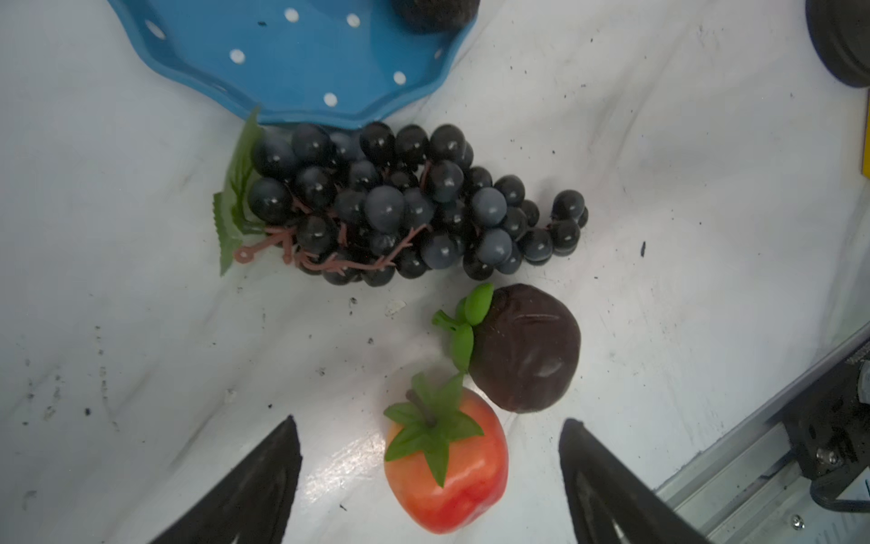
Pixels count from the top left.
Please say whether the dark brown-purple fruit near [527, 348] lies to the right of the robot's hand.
Yep

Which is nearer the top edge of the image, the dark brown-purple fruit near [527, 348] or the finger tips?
The dark brown-purple fruit near [527, 348].

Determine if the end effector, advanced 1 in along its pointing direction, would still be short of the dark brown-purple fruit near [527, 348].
Yep

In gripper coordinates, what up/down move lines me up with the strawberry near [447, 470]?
41 mm down.

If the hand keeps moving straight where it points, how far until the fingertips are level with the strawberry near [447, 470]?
15 mm forward.

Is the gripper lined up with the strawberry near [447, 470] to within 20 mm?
Nope

